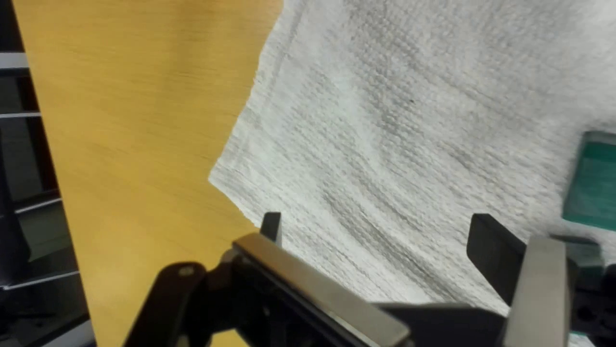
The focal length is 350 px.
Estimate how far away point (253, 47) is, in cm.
27.6
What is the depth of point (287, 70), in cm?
26.4
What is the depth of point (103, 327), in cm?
69.8
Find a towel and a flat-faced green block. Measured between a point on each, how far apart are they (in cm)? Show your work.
Towel: pixel (426, 102), depth ≈ 21.4 cm
Flat-faced green block: pixel (589, 207), depth ≈ 17.6 cm
Difference in the image plane ≈ 9.1 cm
Depth difference = 21.4 − 17.6 = 3.8 cm
Distance = √(difference in the image plane² + depth difference²) = √(9.1² + 3.8²) = 9.9 cm
